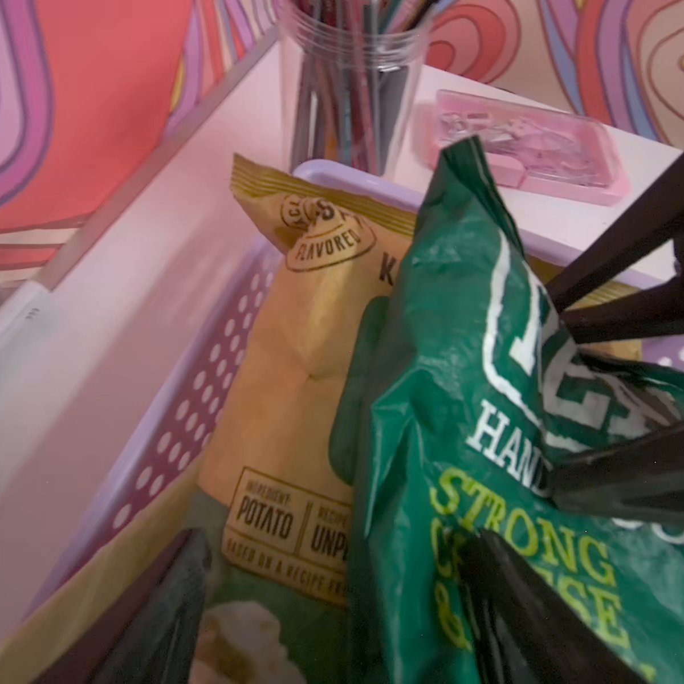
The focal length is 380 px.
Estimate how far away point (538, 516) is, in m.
0.109
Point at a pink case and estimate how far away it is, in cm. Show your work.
Position in the image: (551, 153)
Edges: (424, 128), (621, 166)
Size in the image = √((621 − 424)² + (166 − 128)²) = 201 px
True size ≈ 20.1 cm
Distance = focal length × true size / size in the image = 380 × 20.1 / 201 = 38.0 cm
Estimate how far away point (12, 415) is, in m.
0.231
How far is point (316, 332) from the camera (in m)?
0.118
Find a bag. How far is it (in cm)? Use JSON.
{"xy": [475, 393], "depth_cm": 10.4}
